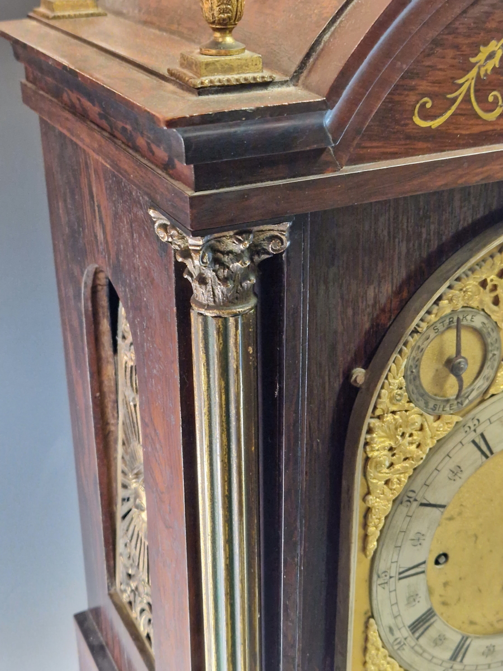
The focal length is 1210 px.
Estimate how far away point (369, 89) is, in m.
0.54
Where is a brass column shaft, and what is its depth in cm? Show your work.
Position in the image: (229, 487)
Edge pixels: (224, 319), (237, 670)
Size in pixels = √((237 - 224)² + (670 - 319)²) = 351 px
Real size ≈ 17.5 cm
Distance from the camera = focal length · real size / size in pixels = 1210 · 17.5 / 351 = 60.3 cm
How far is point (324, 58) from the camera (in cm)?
54.3
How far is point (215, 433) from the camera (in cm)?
59.0
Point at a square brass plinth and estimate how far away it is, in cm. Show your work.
Position in the image: (220, 70)
Edge pixels: (167, 70), (274, 75)
Size in pixels = √((274 - 167)² + (75 - 70)²) = 107 px
Real size ≈ 4.7 cm
Distance from the camera = focal length · real size / size in pixels = 1210 · 4.7 / 107 = 53.1 cm
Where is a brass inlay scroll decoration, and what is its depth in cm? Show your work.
Position in the image: (132, 490)
Edge pixels: (121, 305), (151, 645)
Size in pixels = √((151 - 121)² + (645 - 305)²) = 341 px
Real size ≈ 22.4 cm
Distance from the camera = focal length · real size / size in pixels = 1210 · 22.4 / 341 = 79.5 cm
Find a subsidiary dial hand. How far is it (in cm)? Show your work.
Position in the image: (459, 361)
Edge pixels: (458, 316), (459, 397)
Size in pixels = √((459 - 458)² + (397 - 316)²) = 81 px
Real size ≈ 4.3 cm
Distance from the camera = focal length · real size / size in pixels = 1210 · 4.3 / 81 = 64.2 cm
